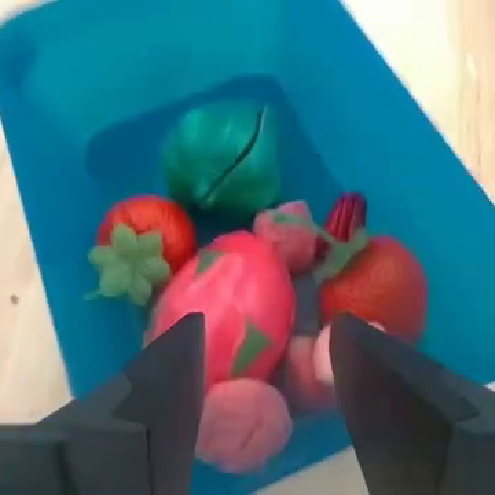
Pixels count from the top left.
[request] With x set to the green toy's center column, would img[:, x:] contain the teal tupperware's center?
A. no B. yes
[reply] A
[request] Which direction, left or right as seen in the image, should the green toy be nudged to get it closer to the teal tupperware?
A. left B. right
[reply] A
